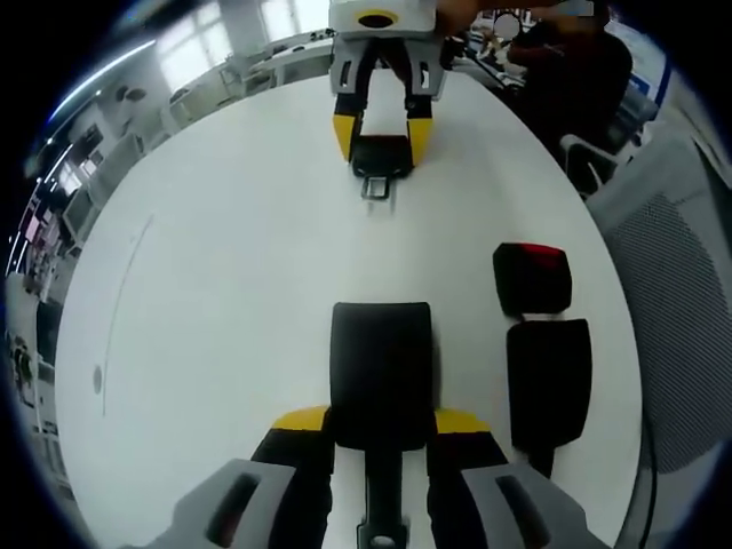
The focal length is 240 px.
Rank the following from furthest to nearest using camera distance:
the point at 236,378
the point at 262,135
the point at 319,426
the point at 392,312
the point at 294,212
the point at 262,135
the point at 294,212
the point at 236,378
the point at 392,312
the point at 319,426

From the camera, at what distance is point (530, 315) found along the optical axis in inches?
5.45

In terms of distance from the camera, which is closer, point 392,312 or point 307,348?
point 392,312

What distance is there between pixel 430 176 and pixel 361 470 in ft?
0.747

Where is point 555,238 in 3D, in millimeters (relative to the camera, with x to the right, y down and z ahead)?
(154, -46, 164)

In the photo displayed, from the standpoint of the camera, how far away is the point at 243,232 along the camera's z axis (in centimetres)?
18.3

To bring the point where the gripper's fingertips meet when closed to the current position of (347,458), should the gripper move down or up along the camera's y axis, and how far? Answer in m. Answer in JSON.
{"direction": "down", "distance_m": 0.036}

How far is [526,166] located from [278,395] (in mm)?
311

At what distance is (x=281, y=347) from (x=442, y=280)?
11.0 cm

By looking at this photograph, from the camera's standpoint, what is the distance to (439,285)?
152 millimetres

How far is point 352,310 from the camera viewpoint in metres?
0.109

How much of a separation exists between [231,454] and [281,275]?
130mm

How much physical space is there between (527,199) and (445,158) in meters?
0.089

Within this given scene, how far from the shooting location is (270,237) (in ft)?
0.582

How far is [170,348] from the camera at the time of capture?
0.141 m

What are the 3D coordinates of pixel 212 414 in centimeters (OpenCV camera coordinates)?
(-11.0, 8.3, 12.1)

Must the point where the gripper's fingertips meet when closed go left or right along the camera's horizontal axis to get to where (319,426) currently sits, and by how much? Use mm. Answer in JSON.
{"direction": "left", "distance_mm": 26}

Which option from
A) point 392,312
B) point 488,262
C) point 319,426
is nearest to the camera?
point 319,426

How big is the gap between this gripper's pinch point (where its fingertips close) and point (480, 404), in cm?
5.8

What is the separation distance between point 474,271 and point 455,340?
50mm

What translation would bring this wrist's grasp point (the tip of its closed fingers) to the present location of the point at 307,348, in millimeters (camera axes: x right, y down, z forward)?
(-45, -24, 25)

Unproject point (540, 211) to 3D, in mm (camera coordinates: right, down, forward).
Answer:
(151, -74, 177)

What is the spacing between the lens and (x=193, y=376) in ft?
0.433

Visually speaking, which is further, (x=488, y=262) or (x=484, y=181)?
(x=484, y=181)

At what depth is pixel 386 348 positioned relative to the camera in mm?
102

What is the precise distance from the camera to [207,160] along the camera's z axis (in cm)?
25.4

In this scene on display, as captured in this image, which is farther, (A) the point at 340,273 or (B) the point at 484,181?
(B) the point at 484,181
